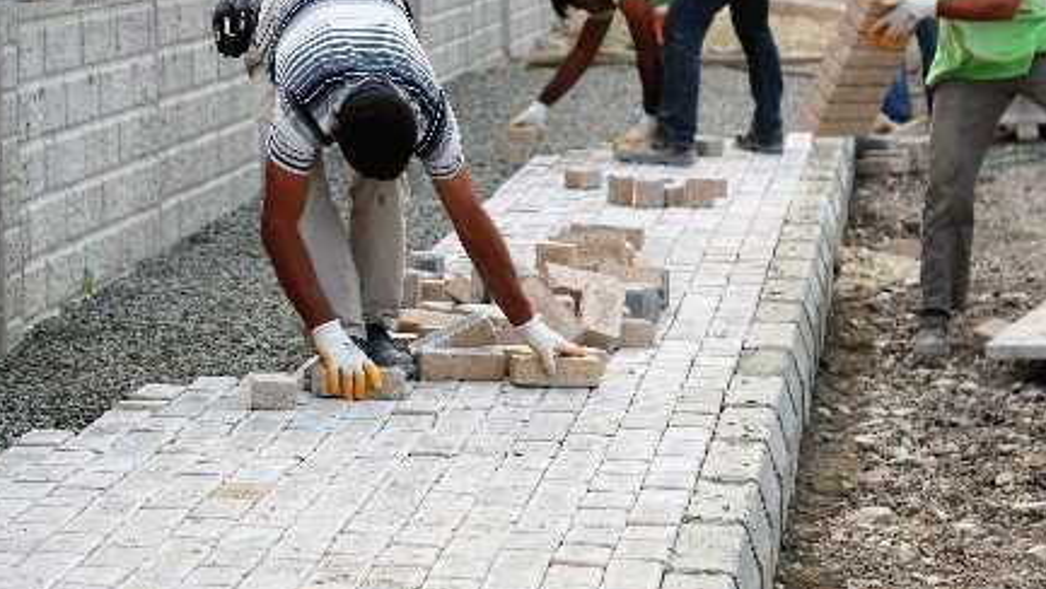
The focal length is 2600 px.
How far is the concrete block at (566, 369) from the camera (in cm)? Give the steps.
Opposite edges: (507, 369), (606, 369)
Actual size ≈ 29.9 cm
Size in the image = 606 - 507 = 99 px
Depth = focal length · actual size / size in the image = 2600 · 29.9 / 99 = 785.3 cm
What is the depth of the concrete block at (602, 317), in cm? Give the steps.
Opposite edges: (608, 276), (594, 346)
Actual size ≈ 23.7 cm
Size in the image = √((608 - 594)² + (346 - 276)²) = 71 px
Depth = focal length · actual size / size in the image = 2600 · 23.7 / 71 = 867.9 cm
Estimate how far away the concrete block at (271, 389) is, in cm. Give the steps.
Opposite edges: (248, 392), (302, 391)
Actual size ≈ 15.8 cm
Size in the image = √((302 - 248)² + (392 - 391)²) = 54 px
Depth = focal length · actual size / size in the image = 2600 · 15.8 / 54 = 760.7 cm
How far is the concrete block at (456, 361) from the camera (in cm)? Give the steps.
Opposite edges: (415, 362), (508, 362)
Actual size ≈ 28.6 cm
Size in the image = 508 - 415 = 93 px
Depth = focal length · actual size / size in the image = 2600 · 28.6 / 93 = 799.6 cm
